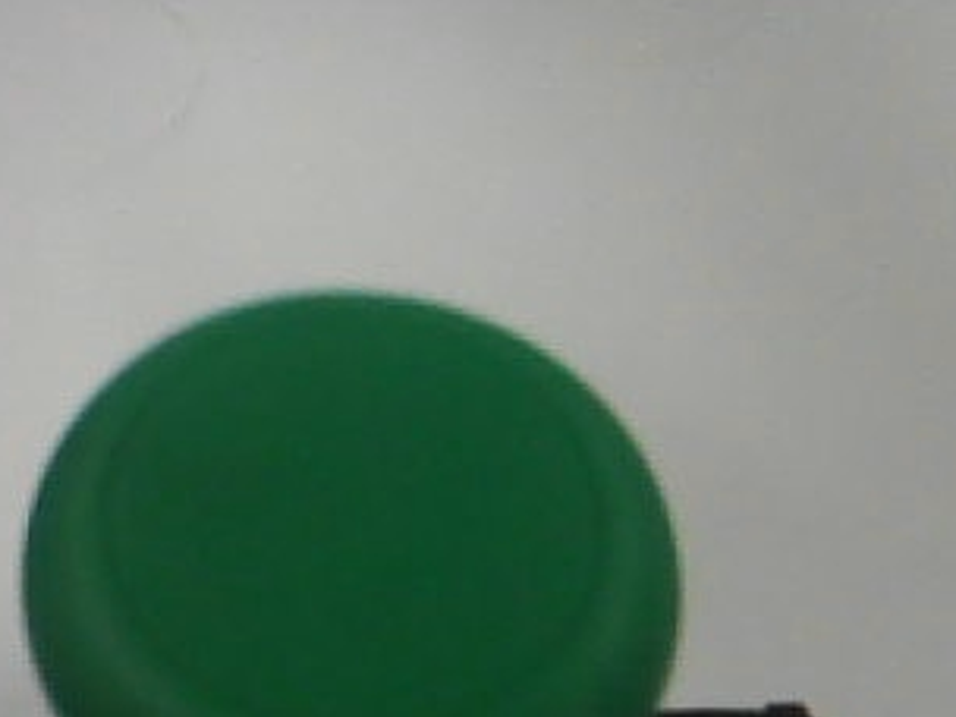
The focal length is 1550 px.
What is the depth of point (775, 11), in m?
0.25
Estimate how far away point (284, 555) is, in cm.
9.0
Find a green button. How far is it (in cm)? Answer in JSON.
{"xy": [356, 583], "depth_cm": 8.8}
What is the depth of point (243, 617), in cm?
8.7
